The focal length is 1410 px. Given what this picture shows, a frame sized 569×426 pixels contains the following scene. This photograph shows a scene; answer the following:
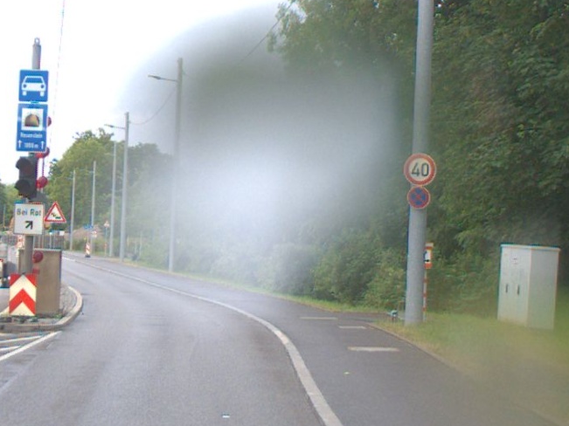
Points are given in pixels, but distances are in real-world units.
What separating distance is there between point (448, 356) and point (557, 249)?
38.6 ft

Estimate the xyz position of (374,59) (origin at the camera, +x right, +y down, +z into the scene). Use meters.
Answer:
(3.56, -5.86, 57.46)

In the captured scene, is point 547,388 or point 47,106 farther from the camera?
point 47,106

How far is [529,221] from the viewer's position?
112 feet

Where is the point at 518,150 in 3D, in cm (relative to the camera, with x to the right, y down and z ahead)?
(492, -125, 3068)

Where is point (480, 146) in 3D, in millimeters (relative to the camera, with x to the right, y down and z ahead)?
(4067, -1335, 30216)

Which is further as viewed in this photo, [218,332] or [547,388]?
[218,332]

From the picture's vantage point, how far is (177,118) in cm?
7598

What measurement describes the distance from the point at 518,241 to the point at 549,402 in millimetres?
22492

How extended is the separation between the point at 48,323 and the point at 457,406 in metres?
14.0

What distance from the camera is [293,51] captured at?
191 feet

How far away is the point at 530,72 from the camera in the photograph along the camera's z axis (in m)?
29.7

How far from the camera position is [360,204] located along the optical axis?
48.4 m

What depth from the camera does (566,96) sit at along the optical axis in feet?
102

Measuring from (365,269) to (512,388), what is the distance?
24570 mm

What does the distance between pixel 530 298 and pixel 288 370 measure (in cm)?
1347

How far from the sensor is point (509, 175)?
30430 millimetres

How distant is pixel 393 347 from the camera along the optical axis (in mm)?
21590

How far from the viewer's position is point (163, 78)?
7596cm

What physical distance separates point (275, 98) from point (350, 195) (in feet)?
37.9
